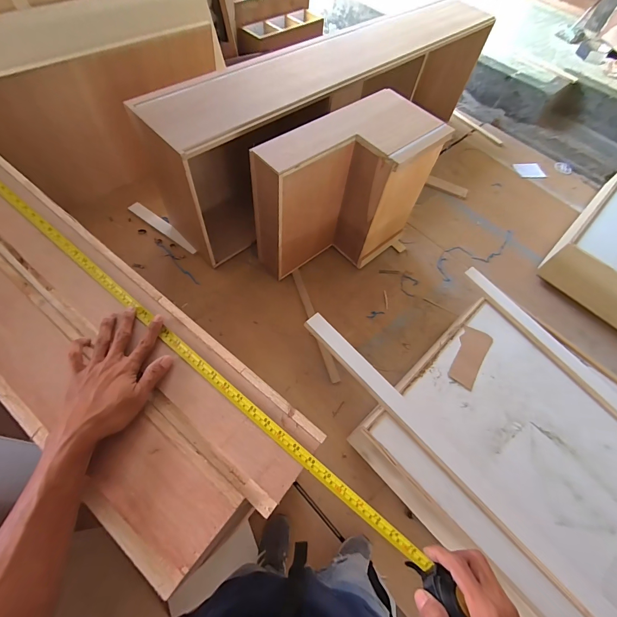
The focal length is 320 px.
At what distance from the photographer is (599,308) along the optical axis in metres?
1.629

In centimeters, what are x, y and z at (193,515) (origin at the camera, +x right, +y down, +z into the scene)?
(-13.4, 24.2, 37.2)

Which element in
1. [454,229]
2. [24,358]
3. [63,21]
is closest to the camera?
[24,358]

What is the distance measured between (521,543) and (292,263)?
1.364m

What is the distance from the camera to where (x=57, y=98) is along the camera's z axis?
134.2 centimetres

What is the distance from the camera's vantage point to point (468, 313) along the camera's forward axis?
4.373 ft

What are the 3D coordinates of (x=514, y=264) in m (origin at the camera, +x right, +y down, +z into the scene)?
(1.180, -0.250, 1.817)

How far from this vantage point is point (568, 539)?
983 mm

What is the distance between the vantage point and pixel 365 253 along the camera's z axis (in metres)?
1.641

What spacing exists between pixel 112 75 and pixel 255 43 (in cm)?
118.7

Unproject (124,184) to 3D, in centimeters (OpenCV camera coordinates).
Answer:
(-98.5, -66.2, 170.1)

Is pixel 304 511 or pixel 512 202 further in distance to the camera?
pixel 512 202

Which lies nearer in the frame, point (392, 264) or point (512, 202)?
point (392, 264)

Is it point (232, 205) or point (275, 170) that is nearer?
point (275, 170)

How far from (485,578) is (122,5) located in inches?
94.73

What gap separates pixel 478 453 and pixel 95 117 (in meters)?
2.139

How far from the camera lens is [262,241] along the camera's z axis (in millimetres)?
1518

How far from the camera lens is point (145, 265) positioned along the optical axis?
5.285 ft

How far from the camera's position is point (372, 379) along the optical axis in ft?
3.745

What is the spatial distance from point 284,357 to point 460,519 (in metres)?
0.869

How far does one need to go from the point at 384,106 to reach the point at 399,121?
114 millimetres

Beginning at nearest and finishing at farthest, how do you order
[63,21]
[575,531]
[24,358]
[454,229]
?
[24,358] < [575,531] < [63,21] < [454,229]

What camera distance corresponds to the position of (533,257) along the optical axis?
184.2 cm
